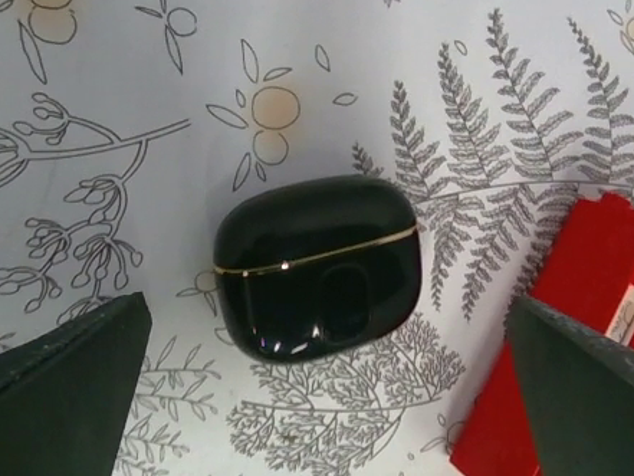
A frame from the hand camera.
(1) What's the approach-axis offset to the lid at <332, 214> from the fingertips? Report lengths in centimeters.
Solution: 1.5
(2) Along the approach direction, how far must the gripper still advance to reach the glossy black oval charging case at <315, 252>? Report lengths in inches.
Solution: 0.3
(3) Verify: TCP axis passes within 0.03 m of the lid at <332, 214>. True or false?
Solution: True
